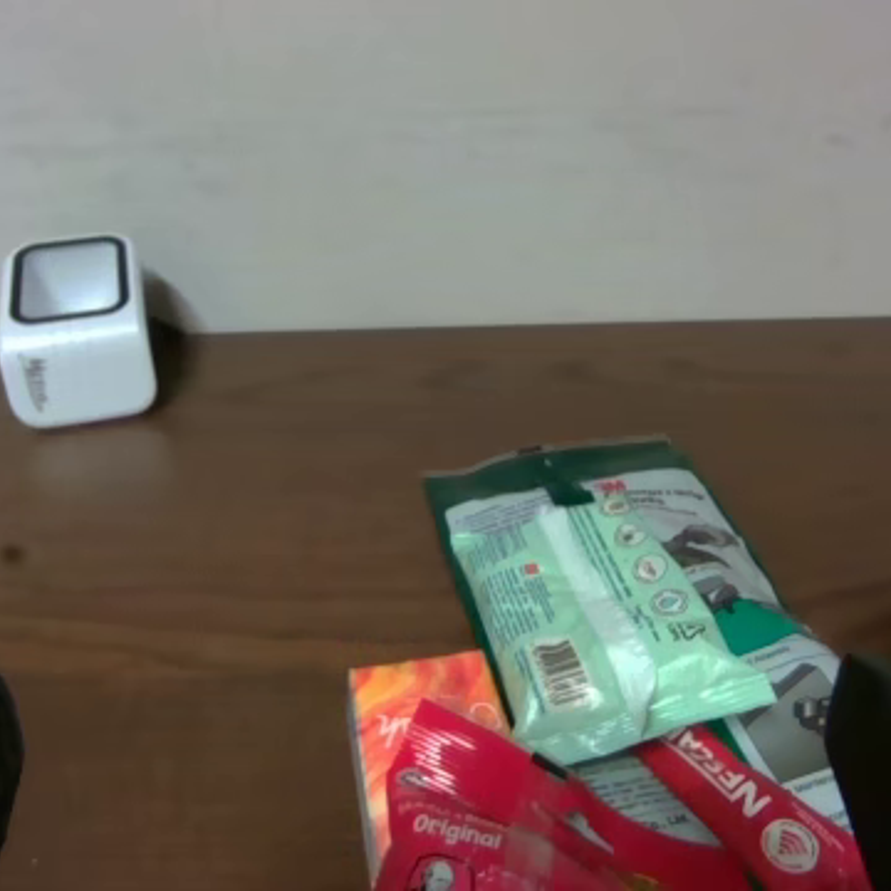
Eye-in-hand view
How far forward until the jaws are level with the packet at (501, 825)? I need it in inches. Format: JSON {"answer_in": 3}
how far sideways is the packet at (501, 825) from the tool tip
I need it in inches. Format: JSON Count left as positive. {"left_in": -1}
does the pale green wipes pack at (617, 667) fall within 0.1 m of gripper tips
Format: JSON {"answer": false}
